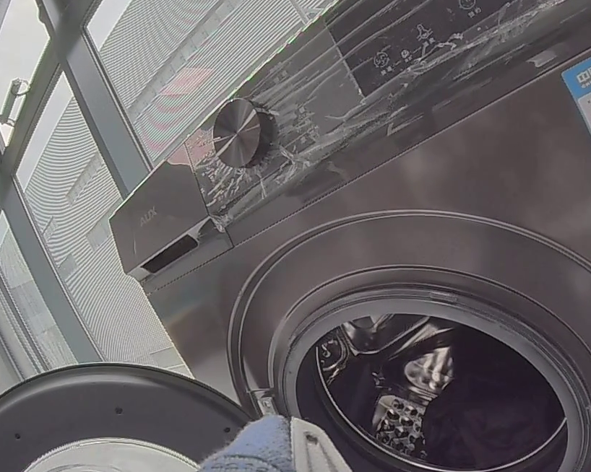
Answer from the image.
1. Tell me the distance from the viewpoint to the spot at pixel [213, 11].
About 46.2 inches.
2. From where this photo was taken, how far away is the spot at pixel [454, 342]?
About 23.4 inches.
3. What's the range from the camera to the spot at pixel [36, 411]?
About 13.6 inches.
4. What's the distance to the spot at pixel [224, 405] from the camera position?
About 16.7 inches.
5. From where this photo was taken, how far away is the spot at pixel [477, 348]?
About 21.5 inches.
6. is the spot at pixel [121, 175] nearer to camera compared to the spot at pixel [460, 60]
No.
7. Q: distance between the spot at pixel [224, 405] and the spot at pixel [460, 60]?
About 16.7 inches.
